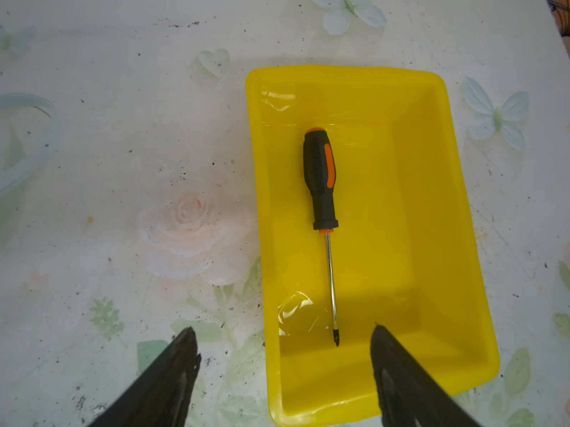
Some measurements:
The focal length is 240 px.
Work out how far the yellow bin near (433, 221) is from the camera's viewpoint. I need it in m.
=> Its depth is about 0.240m.
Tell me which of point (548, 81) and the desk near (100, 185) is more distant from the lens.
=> Probably point (548, 81).
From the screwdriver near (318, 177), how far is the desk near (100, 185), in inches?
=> Around 8.3in.
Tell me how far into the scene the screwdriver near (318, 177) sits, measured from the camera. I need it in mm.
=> It's 242mm away.
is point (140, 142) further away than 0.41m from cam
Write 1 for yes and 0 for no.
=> 0
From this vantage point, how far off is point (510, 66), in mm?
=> Maybe 337mm.
